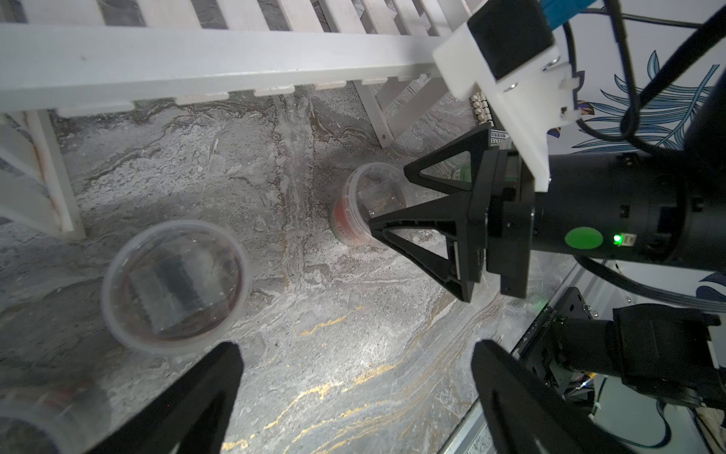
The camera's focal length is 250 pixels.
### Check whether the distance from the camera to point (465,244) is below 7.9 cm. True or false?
false

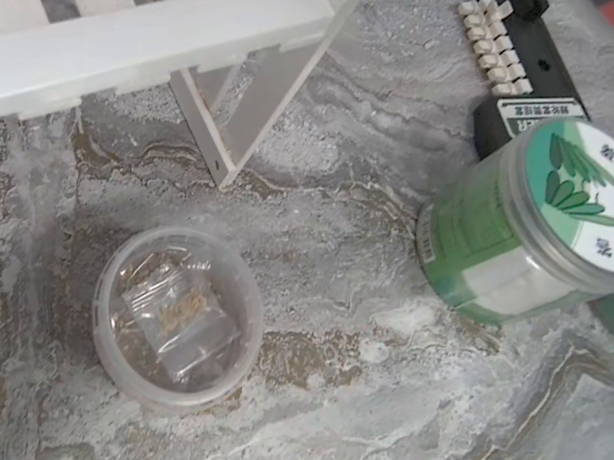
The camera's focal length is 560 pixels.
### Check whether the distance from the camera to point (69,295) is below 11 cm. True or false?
false

